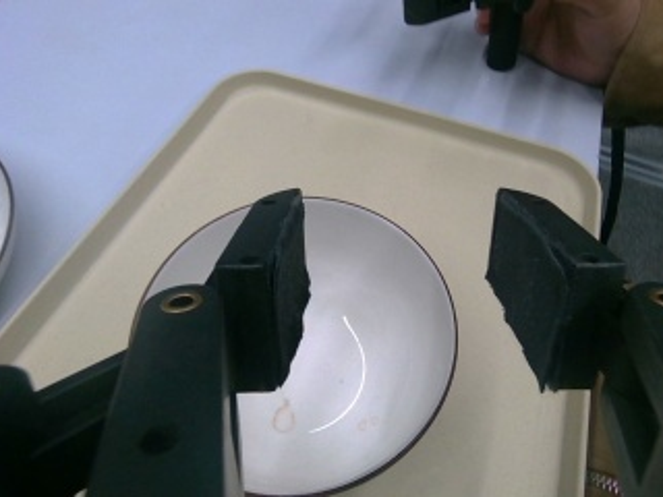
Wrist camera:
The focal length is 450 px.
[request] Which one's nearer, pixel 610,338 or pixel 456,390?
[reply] pixel 610,338
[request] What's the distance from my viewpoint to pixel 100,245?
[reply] 10.0 in
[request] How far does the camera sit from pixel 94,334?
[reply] 9.1 in
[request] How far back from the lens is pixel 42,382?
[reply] 8.6 in
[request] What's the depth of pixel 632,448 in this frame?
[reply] 2.6 in
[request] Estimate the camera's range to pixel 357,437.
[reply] 7.5 in
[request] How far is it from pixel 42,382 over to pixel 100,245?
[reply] 2.9 in
